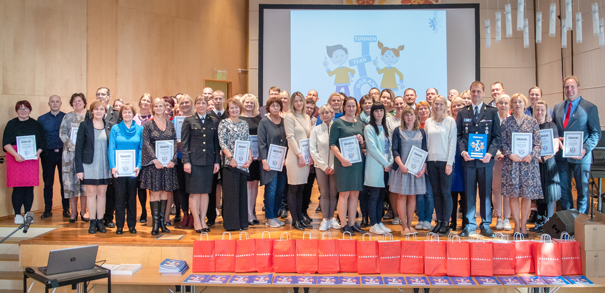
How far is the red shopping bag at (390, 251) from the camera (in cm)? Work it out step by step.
Edges: (389, 233), (390, 273)
True size ≈ 36.5 cm
Apparent size = sqrt((390 - 389)^2 + (273 - 233)^2) = 40 px
Focal length ≈ 440 px
Depth = focal length * true size / apparent size = 440 * 36.5 / 40 = 401.5 cm
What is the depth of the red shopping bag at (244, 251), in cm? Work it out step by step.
Edges: (244, 231), (244, 272)
True size ≈ 37.4 cm
Apparent size = 272 - 231 = 41 px
Depth = focal length * true size / apparent size = 440 * 37.4 / 41 = 401.4 cm
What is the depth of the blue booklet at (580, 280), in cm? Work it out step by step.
Edges: (563, 276), (594, 284)
True size ≈ 27.6 cm
Apparent size = sqrt((594 - 563)^2 + (284 - 276)^2) = 32 px
Depth = focal length * true size / apparent size = 440 * 27.6 / 32 = 379.5 cm
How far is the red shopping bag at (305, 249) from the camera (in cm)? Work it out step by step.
Edges: (306, 231), (307, 273)
True size ≈ 38.1 cm
Apparent size = sqrt((307 - 306)^2 + (273 - 231)^2) = 42 px
Depth = focal length * true size / apparent size = 440 * 38.1 / 42 = 399.1 cm
